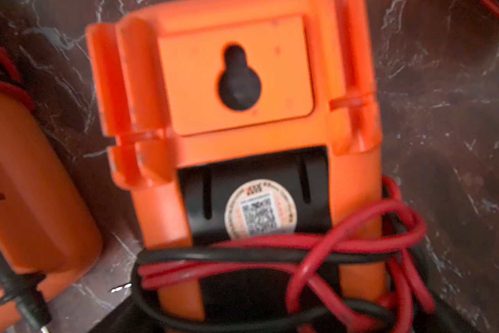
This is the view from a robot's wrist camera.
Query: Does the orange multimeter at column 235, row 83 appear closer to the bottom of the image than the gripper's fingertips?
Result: no
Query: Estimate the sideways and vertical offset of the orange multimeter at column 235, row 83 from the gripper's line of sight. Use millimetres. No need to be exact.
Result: left 13 / up 72
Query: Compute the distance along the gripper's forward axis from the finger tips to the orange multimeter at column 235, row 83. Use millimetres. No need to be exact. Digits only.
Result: 7
